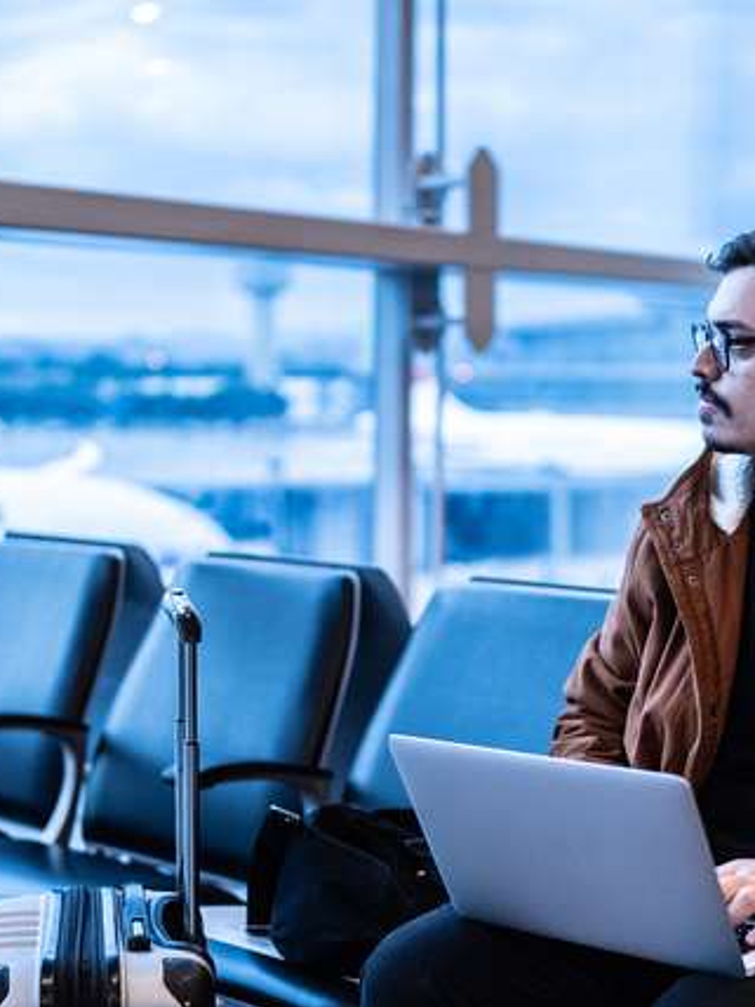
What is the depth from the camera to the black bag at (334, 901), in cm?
225.4
